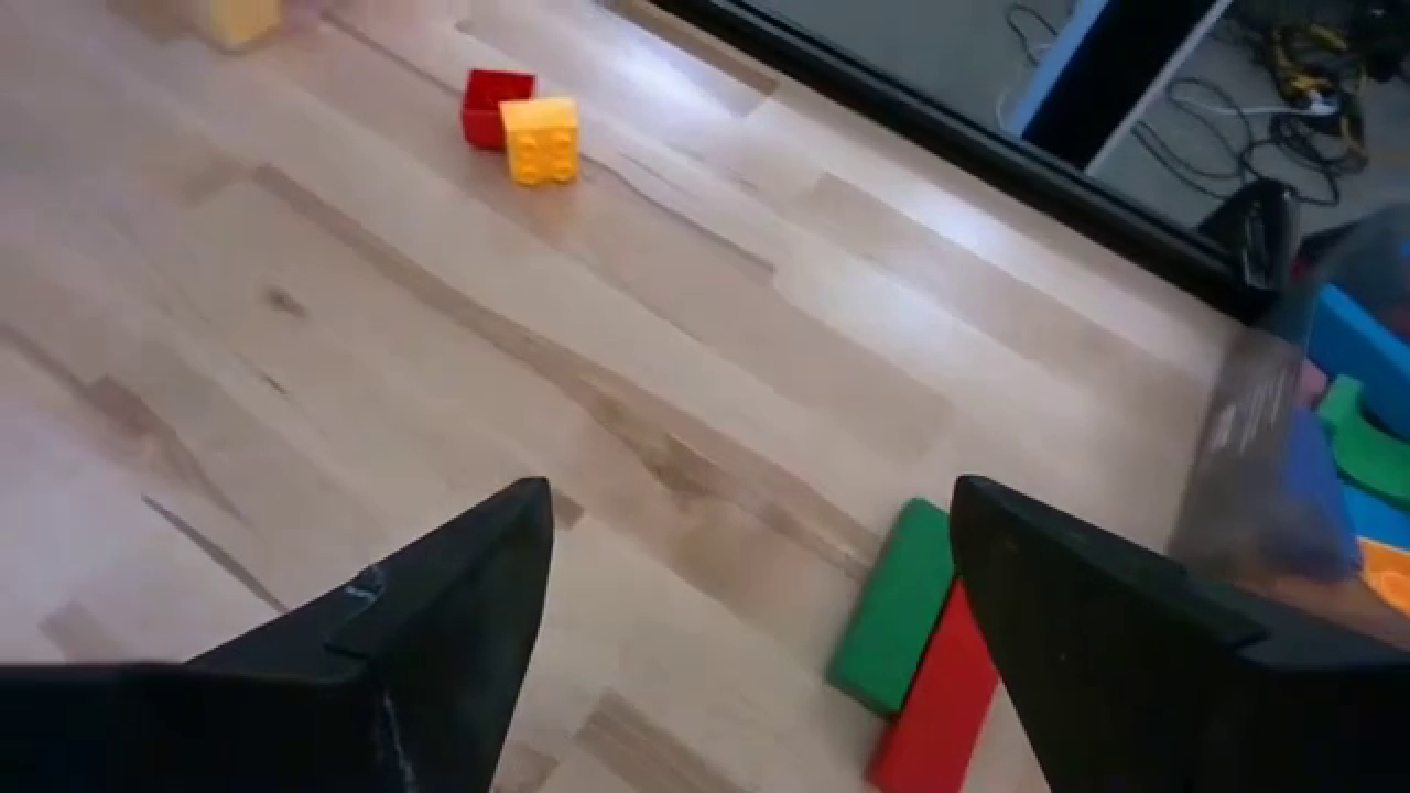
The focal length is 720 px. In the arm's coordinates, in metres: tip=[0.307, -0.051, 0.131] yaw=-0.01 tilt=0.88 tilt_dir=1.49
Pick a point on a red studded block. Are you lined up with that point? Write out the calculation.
Red studded block: at (928, 745)
Going straight down, the gripper lands at: (691, 667)
Error right in the image ≈ 0.074 m
Error up in the image ≈ -0.023 m
Image right, in the arm's axes = (cos(yaw), sin(yaw)) = (cos(-0.01), sin(-0.01)) = (1.000, -0.010)
Image up, in the arm's axes = (-sin(yaw), cos(yaw)) = (0.010, 1.000)
Move = error right * image right + error up * image up = 0.074 * (1.000, -0.010) + (-0.023) * (0.010, 1.000) = (0.074, -0.024) m
New position = tip + move = (0.307, -0.051) + (0.074, -0.024) = (0.381, -0.075) m
Distance to move = sqrt(0.074^2 + (-0.024)^2) = 0.078 m
Lined up (within 0.02 m)? 0.078 >= 0.02, so no
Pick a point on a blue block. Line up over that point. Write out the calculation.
Blue block: at (1358, 351)
Going straight down, the gripper lands at: (691, 667)
Error right in the image ≈ 0.283 m
Error up in the image ≈ 0.130 m
Image right, in the arm's axes = (cos(yaw), sin(yaw)) = (cos(-0.01), sin(-0.01)) = (1.000, -0.010)
Image up, in the arm's axes = (-sin(yaw), cos(yaw)) = (0.010, 1.000)
Move = error right * image right + error up * image up = 0.283 * (1.000, -0.010) + 0.130 * (0.010, 1.000) = (0.284, 0.127) m
New position = tip + move = (0.307, -0.051) + (0.284, 0.127) = (0.591, 0.076) m
Distance to move = sqrt(0.284^2 + 0.127^2) = 0.311 m
Lined up to begin with (within 0.02 m)? 0.311 >= 0.02, so no
